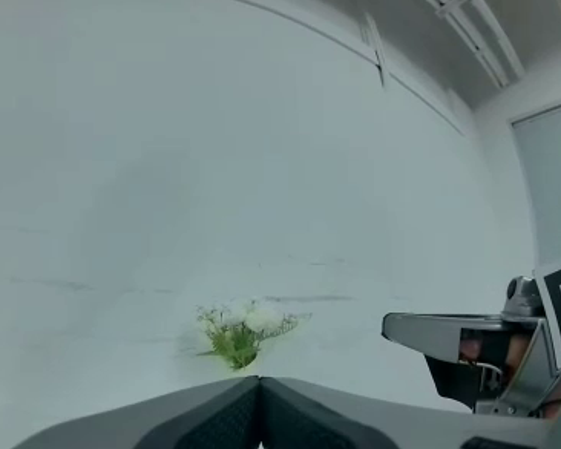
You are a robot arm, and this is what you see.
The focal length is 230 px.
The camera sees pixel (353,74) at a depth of 102.9 cm.
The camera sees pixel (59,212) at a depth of 41.8 cm.
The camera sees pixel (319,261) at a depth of 69.2 cm.
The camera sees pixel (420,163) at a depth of 111.9 cm.
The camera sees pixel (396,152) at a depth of 102.3 cm.
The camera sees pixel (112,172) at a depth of 49.5 cm.
